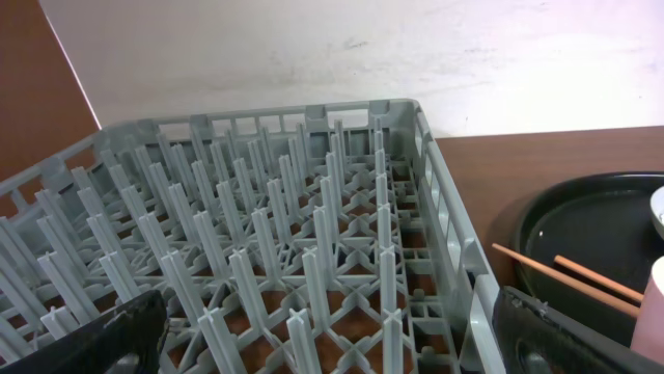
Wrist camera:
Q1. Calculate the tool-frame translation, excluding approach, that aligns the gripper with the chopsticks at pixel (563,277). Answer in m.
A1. 0.19 m to the right, 0.12 m down

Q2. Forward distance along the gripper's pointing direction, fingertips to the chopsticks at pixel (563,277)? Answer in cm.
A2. 14 cm

